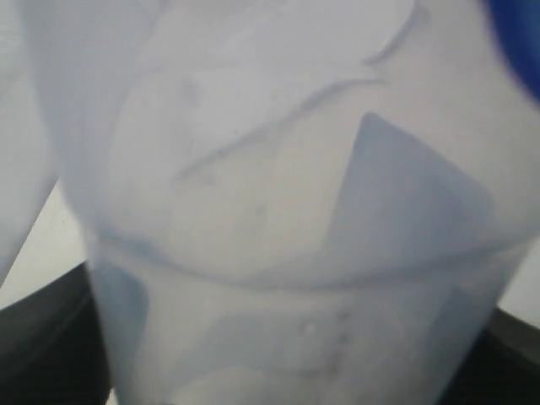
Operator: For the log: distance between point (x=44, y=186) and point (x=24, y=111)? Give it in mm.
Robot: 102 mm.
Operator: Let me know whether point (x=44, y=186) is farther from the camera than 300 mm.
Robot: Yes.
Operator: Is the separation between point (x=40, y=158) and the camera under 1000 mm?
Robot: Yes.
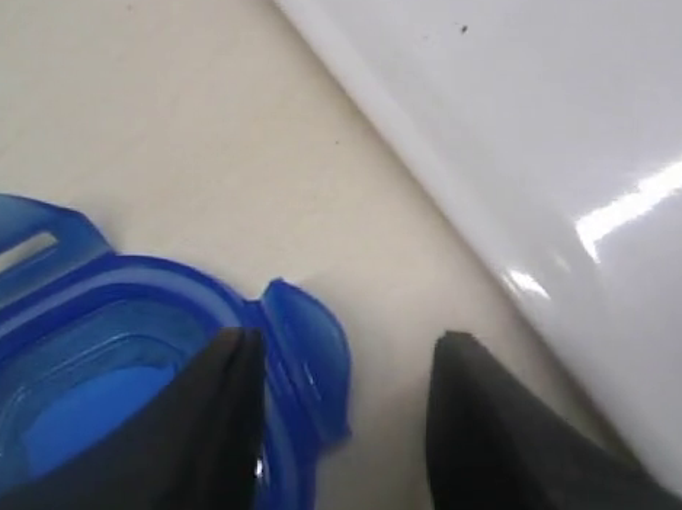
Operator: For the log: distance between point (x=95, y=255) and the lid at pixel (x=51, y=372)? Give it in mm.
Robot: 26 mm.
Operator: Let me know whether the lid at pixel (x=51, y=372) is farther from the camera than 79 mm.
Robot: Yes.
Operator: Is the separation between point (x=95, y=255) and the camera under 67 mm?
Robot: No.
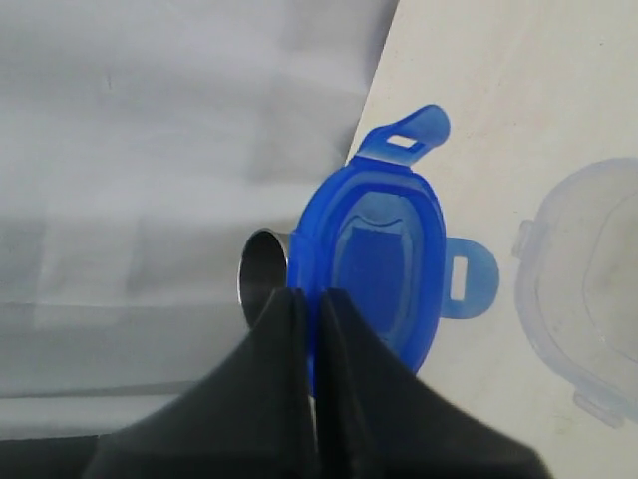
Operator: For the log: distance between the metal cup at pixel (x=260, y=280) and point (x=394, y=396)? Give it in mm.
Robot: 382 mm.
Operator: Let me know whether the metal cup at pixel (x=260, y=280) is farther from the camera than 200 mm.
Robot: Yes.
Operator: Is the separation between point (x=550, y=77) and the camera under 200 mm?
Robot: No.
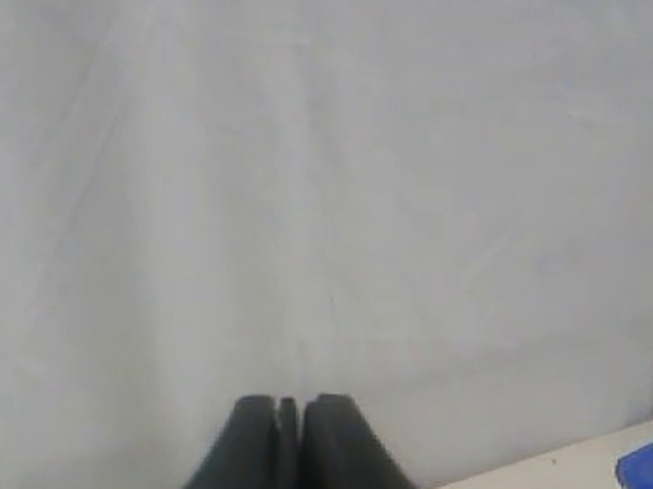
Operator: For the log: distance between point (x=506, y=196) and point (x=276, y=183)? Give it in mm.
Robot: 250 mm.
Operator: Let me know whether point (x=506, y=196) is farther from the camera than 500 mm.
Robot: Yes.
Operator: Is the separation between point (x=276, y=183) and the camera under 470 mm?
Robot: No.
